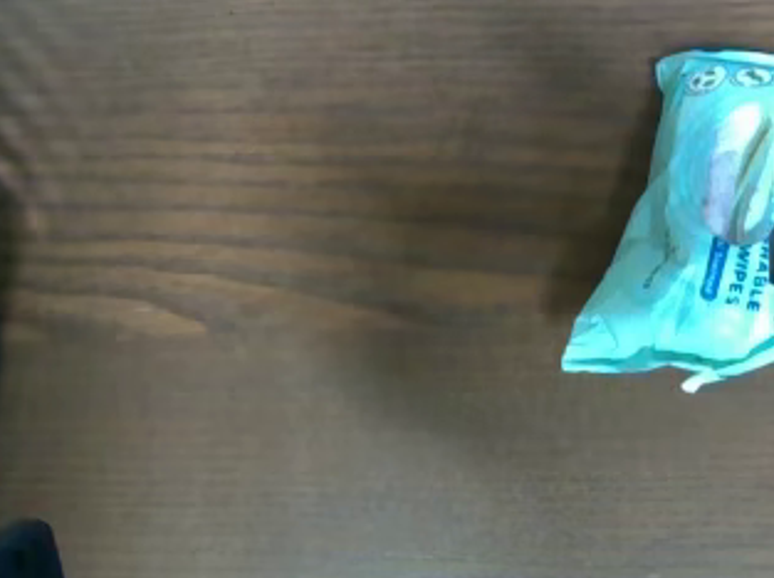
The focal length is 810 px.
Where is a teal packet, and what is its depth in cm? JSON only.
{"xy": [688, 309], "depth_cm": 22.7}
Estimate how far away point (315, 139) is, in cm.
29.6
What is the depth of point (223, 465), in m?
0.269
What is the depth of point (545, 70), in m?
0.295
